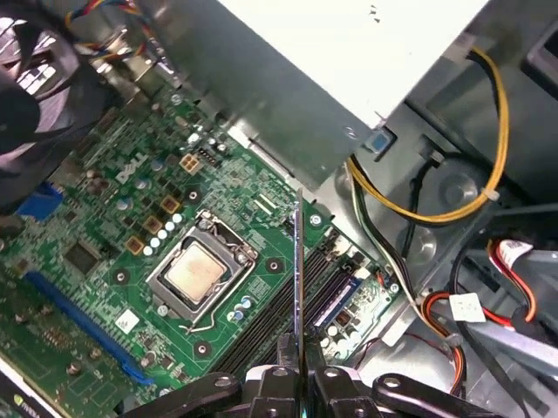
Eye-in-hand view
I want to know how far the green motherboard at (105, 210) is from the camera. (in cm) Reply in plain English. The scene depth at the green motherboard at (105, 210) is 24cm.
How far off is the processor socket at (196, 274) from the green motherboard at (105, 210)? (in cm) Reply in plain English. The straight-line distance between the green motherboard at (105, 210) and the processor socket at (196, 274) is 8cm.
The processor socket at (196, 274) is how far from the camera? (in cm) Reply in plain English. The processor socket at (196, 274) sits 23cm from the camera.
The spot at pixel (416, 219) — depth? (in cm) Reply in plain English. Seen from the camera, the spot at pixel (416, 219) lies at a depth of 21cm.
